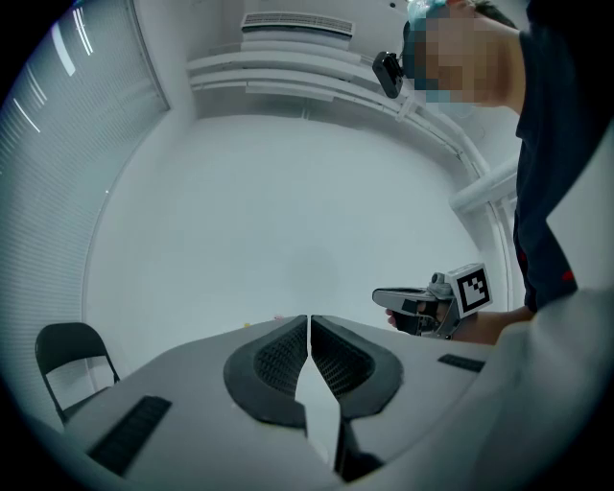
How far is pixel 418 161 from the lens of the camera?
1271mm

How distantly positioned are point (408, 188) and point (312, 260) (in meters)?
1.087

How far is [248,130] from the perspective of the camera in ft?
3.353

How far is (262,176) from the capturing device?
893 mm

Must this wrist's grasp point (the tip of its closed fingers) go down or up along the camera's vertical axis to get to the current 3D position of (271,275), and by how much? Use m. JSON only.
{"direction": "down", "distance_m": 0.107}

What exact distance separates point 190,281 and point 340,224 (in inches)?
36.26

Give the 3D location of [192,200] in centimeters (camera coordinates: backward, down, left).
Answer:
(-77.6, -28.7, 75.0)

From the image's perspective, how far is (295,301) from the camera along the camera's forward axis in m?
0.708

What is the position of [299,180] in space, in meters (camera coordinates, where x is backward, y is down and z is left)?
(-0.923, -0.431, 0.052)

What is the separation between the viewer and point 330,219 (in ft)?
2.855

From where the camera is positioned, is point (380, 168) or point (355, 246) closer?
point (355, 246)

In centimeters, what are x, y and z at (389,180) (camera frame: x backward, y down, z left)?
(-106.7, -54.1, -69.4)

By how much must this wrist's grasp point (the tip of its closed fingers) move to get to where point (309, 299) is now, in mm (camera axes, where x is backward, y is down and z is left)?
(-611, 231, -1)

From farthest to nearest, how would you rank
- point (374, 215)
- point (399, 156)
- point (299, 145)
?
1. point (399, 156)
2. point (299, 145)
3. point (374, 215)

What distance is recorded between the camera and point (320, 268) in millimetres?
776

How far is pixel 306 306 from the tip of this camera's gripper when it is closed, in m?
0.655

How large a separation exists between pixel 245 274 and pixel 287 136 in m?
1.130

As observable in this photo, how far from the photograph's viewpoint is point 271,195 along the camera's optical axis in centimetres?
86.2

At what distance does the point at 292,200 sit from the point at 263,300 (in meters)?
0.597

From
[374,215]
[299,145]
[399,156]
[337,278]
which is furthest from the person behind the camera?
[399,156]

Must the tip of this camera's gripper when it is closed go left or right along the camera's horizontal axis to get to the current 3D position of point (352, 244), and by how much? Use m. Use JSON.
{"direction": "right", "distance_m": 0.261}

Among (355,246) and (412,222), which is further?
(412,222)

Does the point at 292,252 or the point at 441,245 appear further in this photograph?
the point at 441,245

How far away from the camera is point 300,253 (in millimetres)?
782

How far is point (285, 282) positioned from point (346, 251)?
0.388 metres

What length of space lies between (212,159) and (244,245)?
765 mm

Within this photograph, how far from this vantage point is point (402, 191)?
3.470 feet
